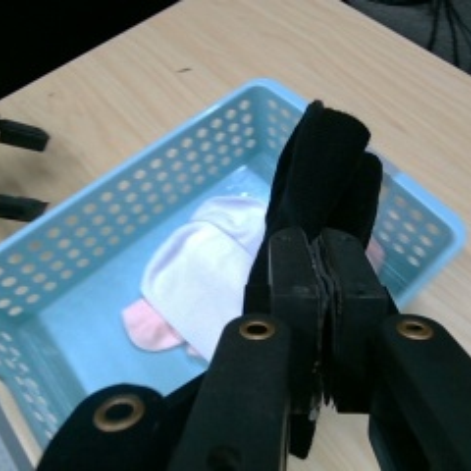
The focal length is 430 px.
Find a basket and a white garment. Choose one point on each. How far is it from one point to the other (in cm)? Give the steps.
Basket: at (34, 285), depth ≈ 32.2 cm
White garment: at (201, 269), depth ≈ 33.9 cm
Gap across the image ≈ 12.4 cm
Depth gap = 33.9 - 32.2 = 1.7 cm
Total distance = sqrt(gap across the image^2 + depth gap^2) = sqrt(12.4^2 + 1.7^2) = 12.5 cm
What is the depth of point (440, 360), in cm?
6.3
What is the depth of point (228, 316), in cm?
31.8
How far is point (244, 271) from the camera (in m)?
0.331
